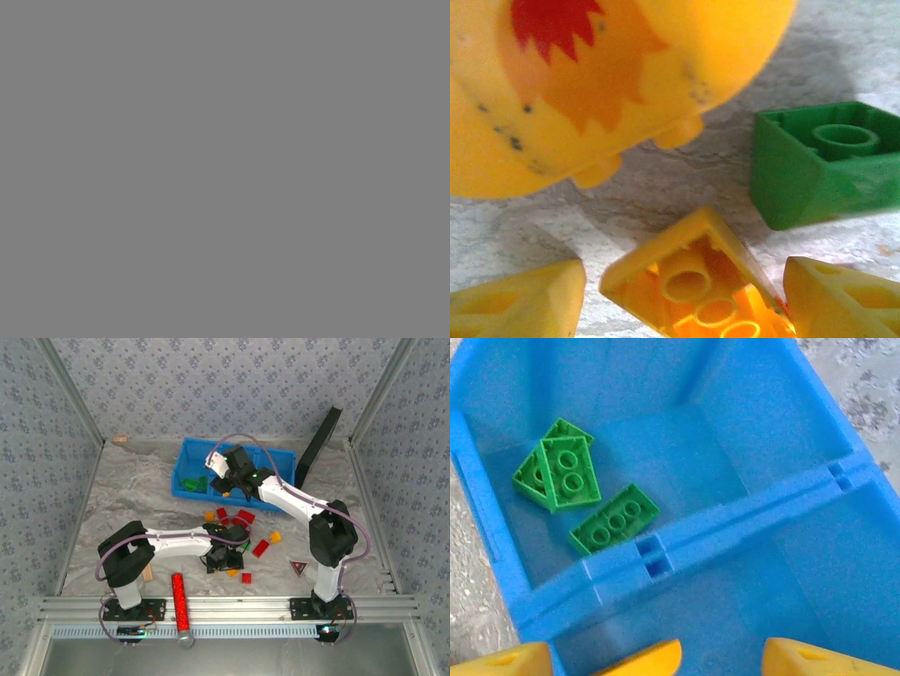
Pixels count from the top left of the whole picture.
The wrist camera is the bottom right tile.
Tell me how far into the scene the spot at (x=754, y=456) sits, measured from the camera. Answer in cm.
I'd say 31.3 centimeters.
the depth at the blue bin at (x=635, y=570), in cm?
Roughly 15.8 centimeters from the viewpoint.
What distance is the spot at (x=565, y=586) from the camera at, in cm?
15.6 centimeters.
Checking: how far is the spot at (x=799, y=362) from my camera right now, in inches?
Its depth is about 10.1 inches.
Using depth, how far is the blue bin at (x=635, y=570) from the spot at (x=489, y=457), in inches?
Around 6.9 inches, point to point.
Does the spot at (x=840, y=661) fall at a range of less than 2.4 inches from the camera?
nope
